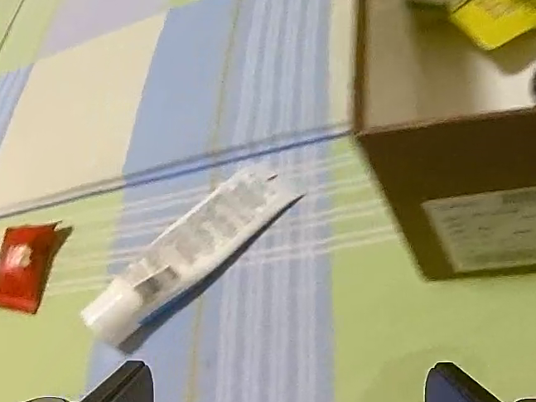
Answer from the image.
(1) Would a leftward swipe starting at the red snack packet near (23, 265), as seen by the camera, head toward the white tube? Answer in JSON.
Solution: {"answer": "no"}
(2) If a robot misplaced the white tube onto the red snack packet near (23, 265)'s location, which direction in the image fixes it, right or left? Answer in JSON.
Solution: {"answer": "right"}
